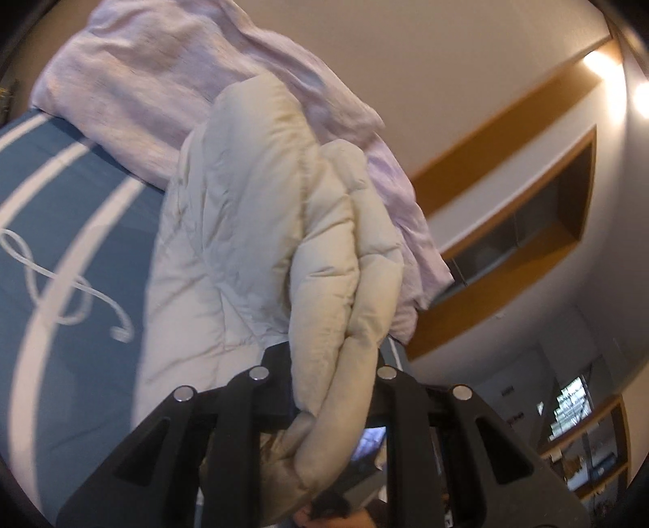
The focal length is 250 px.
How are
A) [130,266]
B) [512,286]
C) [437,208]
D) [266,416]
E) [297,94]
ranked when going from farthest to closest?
1. [512,286]
2. [437,208]
3. [297,94]
4. [130,266]
5. [266,416]

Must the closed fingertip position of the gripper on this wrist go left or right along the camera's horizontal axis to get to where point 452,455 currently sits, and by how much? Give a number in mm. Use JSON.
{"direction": "right", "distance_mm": 39}

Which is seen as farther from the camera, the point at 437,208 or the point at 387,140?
the point at 437,208

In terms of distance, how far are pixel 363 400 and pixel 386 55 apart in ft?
1.933

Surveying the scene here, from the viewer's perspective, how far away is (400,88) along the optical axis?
0.437 metres

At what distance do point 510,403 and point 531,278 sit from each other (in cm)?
316.3

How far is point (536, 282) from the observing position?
1271 millimetres

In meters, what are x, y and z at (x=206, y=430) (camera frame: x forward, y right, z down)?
(0.062, -0.038, 0.054)

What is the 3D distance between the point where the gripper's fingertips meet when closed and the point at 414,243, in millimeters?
529

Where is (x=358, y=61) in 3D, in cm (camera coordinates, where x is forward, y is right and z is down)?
(38.5, 7.3, -42.2)

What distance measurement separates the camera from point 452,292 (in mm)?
1718

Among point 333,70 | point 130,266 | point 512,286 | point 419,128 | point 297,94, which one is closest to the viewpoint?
point 130,266

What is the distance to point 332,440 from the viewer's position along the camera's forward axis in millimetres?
61

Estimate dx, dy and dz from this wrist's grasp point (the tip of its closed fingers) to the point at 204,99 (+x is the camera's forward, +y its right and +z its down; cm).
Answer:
(16.7, -18.8, -29.6)

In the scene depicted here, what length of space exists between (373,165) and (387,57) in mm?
260

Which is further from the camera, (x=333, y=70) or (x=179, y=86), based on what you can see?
(x=333, y=70)

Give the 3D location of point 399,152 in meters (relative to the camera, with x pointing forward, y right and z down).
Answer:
(0.556, 0.189, -0.282)

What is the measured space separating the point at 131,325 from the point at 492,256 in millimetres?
1919

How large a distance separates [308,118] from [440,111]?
13.86 inches

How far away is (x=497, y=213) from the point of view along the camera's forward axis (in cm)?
74.4

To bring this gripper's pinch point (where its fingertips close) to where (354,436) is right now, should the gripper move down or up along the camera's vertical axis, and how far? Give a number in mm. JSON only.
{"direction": "down", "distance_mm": 17}

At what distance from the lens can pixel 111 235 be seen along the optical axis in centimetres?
23.1

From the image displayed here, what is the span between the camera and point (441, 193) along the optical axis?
0.666 metres

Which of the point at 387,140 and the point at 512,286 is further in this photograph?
the point at 512,286

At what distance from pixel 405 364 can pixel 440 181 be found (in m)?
0.588

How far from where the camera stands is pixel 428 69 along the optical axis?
402mm

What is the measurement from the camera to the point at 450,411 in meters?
0.061
